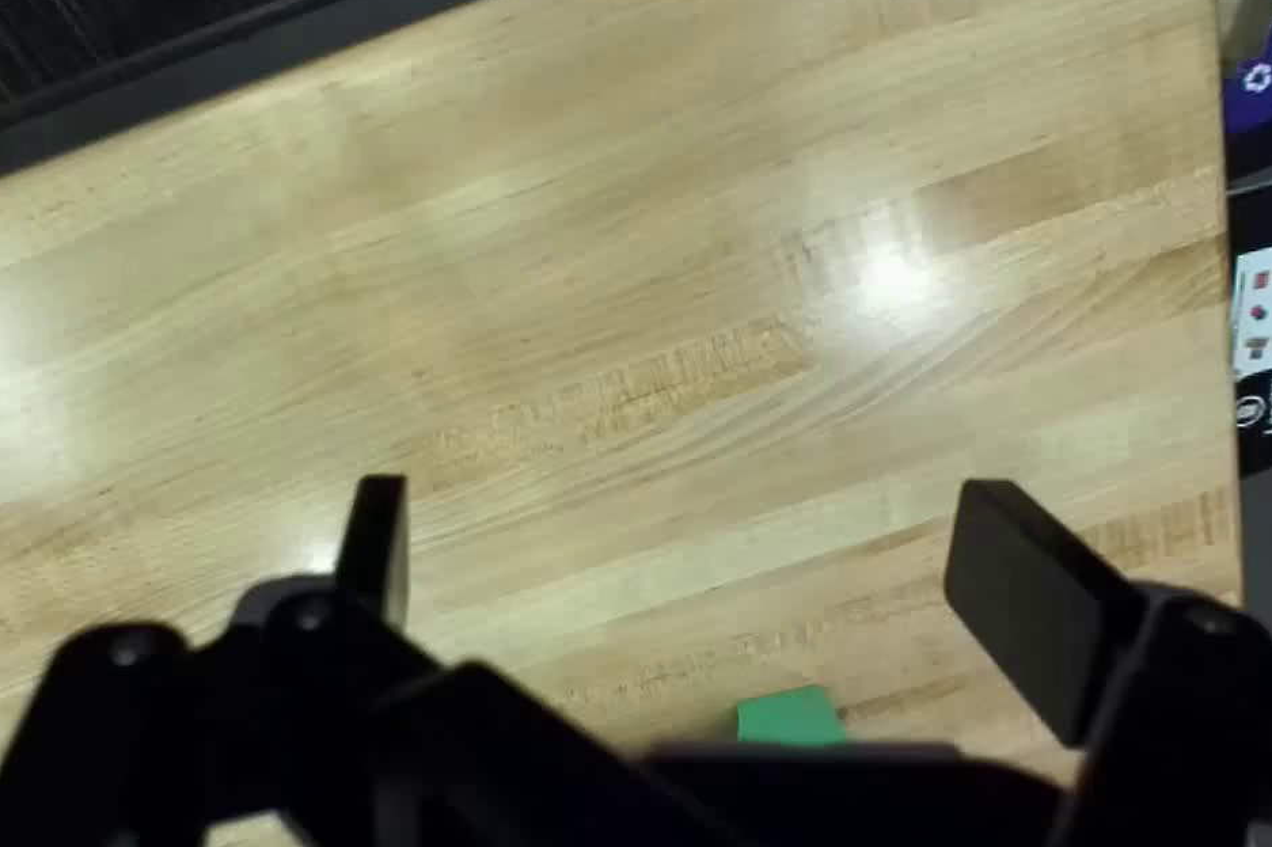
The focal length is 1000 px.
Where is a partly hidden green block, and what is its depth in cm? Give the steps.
Location: (789, 718)
Endpoints: (736, 715), (839, 715)
Size in pixels = 839 - 736 = 103 px
True size ≈ 4.0 cm
Distance from the camera = focal length · true size / size in pixels = 1000 · 4.0 / 103 = 38.8 cm
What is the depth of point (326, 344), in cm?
34.5
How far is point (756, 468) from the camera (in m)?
0.374
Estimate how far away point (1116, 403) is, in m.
0.372
